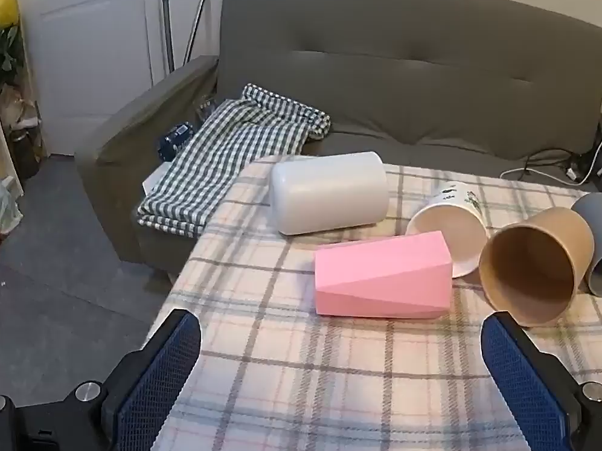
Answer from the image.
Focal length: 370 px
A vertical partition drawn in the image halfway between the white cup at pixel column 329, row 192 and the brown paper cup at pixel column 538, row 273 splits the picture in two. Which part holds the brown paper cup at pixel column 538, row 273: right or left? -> right
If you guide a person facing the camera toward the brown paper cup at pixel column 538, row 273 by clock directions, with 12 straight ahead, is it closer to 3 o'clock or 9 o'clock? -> 9 o'clock
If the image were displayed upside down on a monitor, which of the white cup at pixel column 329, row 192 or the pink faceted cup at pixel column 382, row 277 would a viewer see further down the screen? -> the white cup
